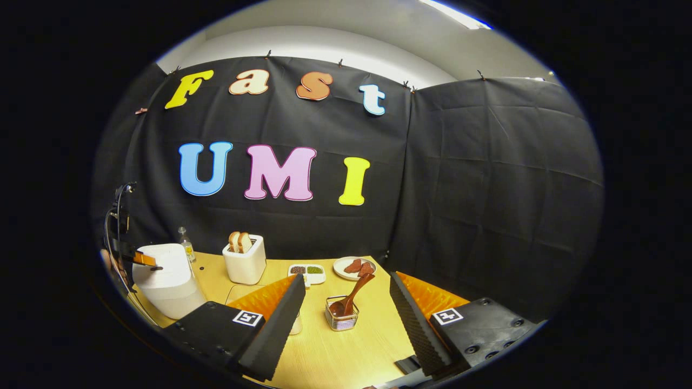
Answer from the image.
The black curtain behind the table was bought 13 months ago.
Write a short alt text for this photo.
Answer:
A fisheye view past two gripper jaws shows a wooden table with food and containers in front of a black curtain with colourful letters.
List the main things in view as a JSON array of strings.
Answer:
["gripper jaws", "wooden table", "black curtain", "colourful letters", "white toaster-like container with bread", "white container", "bottle", "divided dish", "white plate", "clear container", "brown spoon"]
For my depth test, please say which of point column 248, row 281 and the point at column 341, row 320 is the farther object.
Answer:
Of point column 248, row 281 and the point at column 341, row 320, the one with the larger depth is point column 248, row 281.
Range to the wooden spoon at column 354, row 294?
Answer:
Seen from the camera, the wooden spoon at column 354, row 294 lies at a depth of 41.5 centimetres.
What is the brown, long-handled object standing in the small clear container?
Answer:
It looks like a brown spoon.
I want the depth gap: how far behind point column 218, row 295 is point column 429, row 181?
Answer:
The depth offset of point column 429, row 181 relative to point column 218, row 295 is 63.4 centimetres.
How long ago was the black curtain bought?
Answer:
The black curtain was bought 13 months ago.
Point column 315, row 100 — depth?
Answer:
The distance from the camera to point column 315, row 100 is 86.7 centimetres.
